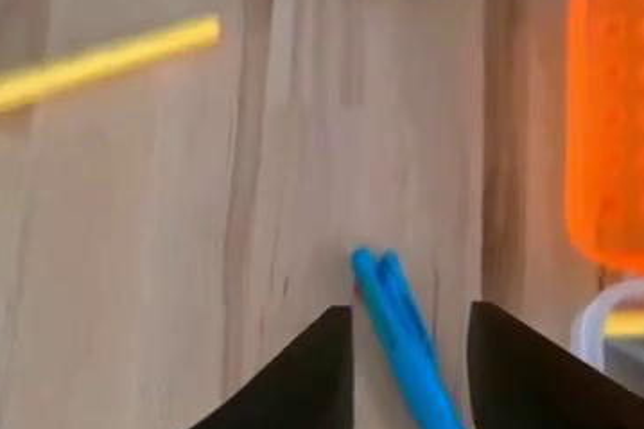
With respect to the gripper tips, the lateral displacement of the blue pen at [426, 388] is 1.5 centimetres to the right.
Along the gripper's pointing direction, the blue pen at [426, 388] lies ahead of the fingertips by 7.2 centimetres.
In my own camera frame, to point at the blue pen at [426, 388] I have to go down.
